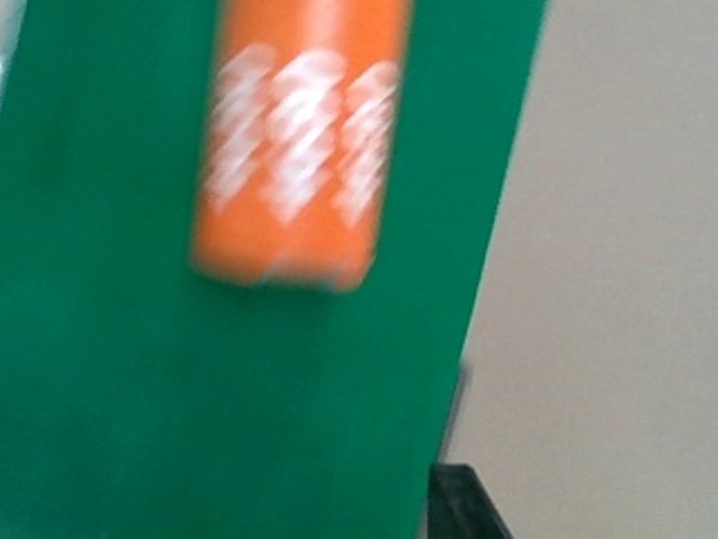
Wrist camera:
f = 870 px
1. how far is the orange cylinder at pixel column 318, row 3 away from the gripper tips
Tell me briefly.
About 12.1 cm straight-line.
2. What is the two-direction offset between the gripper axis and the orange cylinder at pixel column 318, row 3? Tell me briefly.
It's 3.2 cm right and 9.7 cm up.
